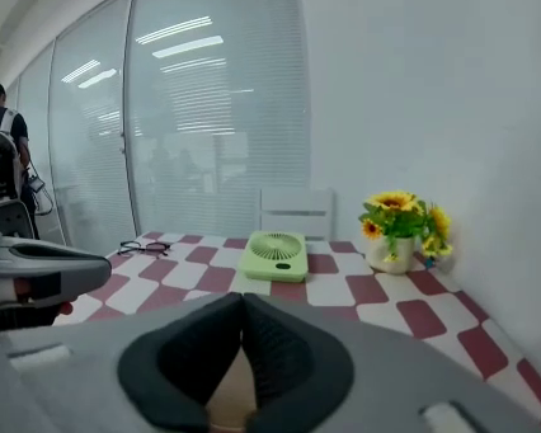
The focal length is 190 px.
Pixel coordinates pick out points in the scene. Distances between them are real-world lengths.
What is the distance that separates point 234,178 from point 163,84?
0.683 m

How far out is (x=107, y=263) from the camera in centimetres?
14.2

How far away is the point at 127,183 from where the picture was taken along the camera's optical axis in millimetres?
992

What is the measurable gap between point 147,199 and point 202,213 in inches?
15.06

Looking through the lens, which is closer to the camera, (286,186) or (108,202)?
(286,186)

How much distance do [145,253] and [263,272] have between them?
309 millimetres

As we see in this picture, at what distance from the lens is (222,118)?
2.808 ft

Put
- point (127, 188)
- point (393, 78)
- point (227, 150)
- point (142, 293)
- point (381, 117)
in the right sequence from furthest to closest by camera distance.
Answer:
point (127, 188)
point (227, 150)
point (381, 117)
point (393, 78)
point (142, 293)

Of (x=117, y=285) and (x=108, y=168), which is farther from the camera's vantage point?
(x=108, y=168)

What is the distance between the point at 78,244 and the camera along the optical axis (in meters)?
1.251

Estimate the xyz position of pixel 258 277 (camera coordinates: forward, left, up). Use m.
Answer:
(0.354, 0.021, -0.115)

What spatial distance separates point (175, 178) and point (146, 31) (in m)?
0.978

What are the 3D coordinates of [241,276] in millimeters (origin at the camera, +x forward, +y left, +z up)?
(367, 54, -118)

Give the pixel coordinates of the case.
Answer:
(233, 393)

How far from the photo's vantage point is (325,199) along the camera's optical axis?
88.3cm

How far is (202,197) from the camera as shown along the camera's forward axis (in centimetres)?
98.6

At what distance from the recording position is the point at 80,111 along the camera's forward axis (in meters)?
0.866

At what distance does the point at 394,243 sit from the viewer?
1.096 ft
